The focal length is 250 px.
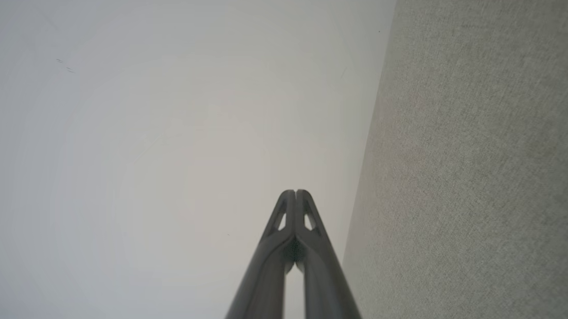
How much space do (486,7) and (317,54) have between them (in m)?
0.415

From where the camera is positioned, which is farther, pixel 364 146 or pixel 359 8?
pixel 364 146

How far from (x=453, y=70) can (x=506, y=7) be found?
0.175 feet

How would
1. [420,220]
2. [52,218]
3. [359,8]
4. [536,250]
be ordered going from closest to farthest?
[536,250], [420,220], [359,8], [52,218]

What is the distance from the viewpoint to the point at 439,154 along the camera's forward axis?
0.200 m

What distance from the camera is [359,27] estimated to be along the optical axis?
50.9 cm

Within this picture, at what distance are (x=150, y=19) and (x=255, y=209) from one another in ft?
1.765

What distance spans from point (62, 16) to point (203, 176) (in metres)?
0.459

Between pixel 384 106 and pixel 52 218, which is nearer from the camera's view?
pixel 384 106

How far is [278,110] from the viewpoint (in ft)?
2.007

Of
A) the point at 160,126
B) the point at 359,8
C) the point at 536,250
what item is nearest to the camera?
the point at 536,250

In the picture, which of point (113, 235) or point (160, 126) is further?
point (113, 235)

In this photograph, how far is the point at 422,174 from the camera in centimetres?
22.5

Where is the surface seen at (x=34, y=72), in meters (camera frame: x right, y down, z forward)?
(-0.571, -0.198, 0.565)

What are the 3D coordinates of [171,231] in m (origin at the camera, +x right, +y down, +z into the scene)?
(-0.349, 0.225, 0.801)

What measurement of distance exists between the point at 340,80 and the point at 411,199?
394mm

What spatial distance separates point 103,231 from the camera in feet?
2.693

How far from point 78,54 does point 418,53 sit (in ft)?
2.188

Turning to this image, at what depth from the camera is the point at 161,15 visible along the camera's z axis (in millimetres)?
505

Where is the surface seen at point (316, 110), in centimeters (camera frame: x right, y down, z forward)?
(7.9, -12.0, 60.9)

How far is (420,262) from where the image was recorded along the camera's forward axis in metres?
0.228

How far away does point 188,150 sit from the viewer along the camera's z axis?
659mm

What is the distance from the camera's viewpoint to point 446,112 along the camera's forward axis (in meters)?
0.191
